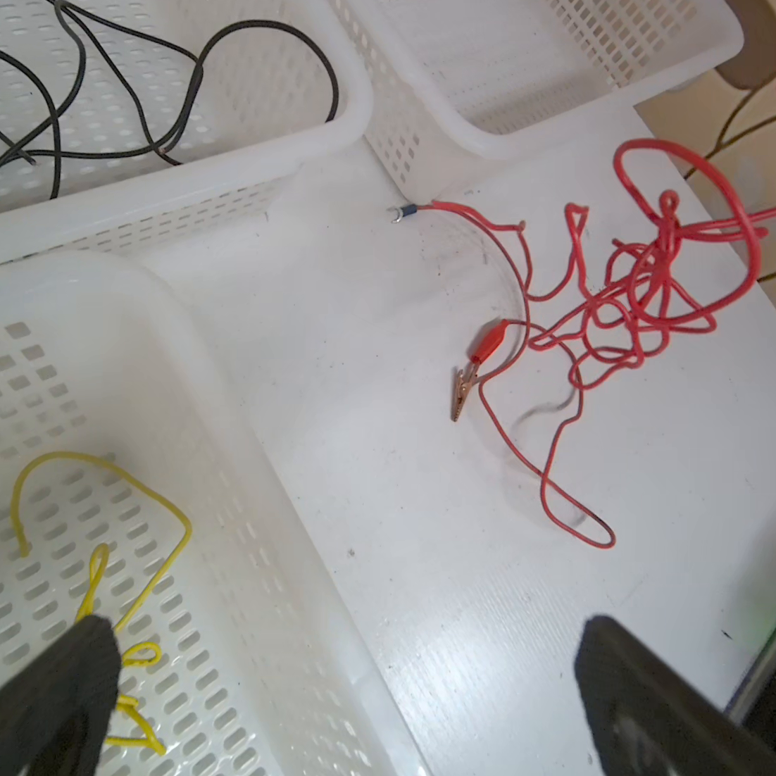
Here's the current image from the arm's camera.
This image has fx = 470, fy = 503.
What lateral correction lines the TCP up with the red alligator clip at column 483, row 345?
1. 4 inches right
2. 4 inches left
1. 4 inches right
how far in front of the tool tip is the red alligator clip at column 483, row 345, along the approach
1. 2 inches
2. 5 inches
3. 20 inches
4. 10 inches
4. 10 inches
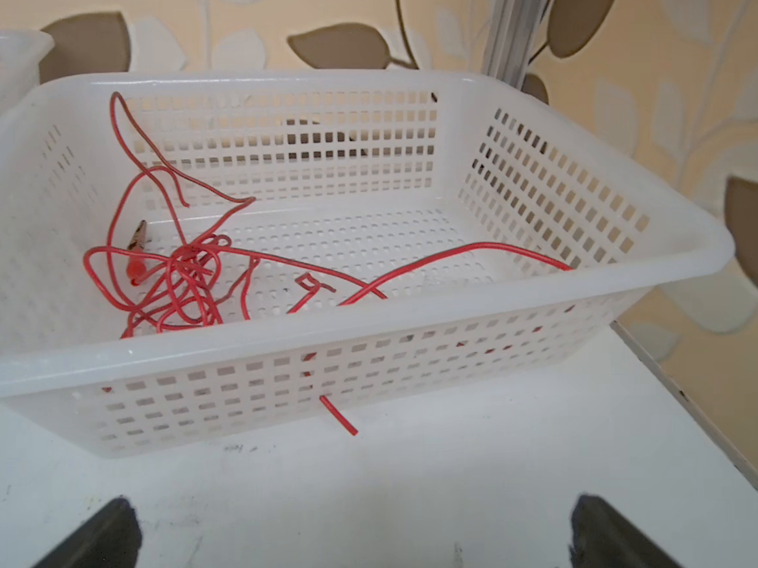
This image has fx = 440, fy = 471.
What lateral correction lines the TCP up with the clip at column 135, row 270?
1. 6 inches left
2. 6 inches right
1. 6 inches left
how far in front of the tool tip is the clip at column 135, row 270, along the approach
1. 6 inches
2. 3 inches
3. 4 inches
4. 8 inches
4. 8 inches
